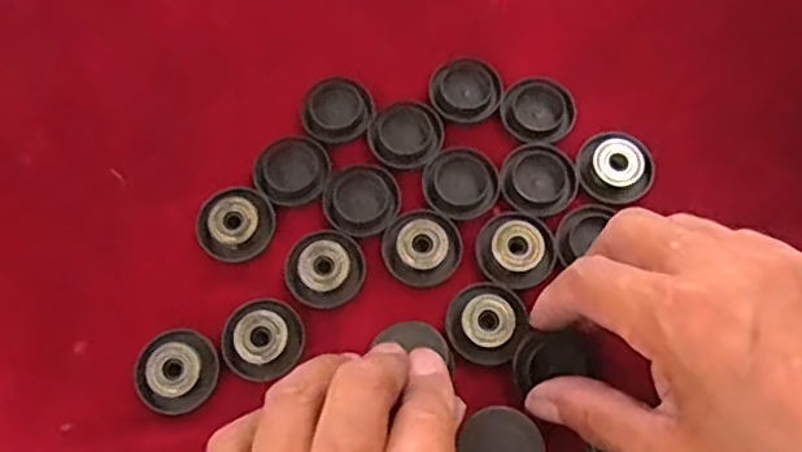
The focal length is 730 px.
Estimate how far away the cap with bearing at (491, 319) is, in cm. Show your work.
Edge pixels: (486, 282), (486, 366)
Real size: about 3.4 cm
Apparent size = 366 - 282 = 84 px
Depth = focal length * real size / apparent size = 730 * 3.4 / 84 = 29.5 cm
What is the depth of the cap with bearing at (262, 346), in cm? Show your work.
Edge pixels: (220, 340), (305, 340)
Real size: about 3.4 cm
Apparent size = 305 - 220 = 85 px
Depth = focal length * real size / apparent size = 730 * 3.4 / 85 = 29.2 cm
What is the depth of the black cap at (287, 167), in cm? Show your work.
Edge pixels: (253, 170), (330, 170)
Real size: about 3.4 cm
Apparent size = 330 - 253 = 77 px
Depth = focal length * real size / apparent size = 730 * 3.4 / 77 = 32.2 cm
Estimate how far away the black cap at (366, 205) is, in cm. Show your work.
Edge pixels: (322, 201), (400, 201)
Real size: about 3.4 cm
Apparent size = 400 - 322 = 78 px
Depth = focal length * real size / apparent size = 730 * 3.4 / 78 = 31.8 cm
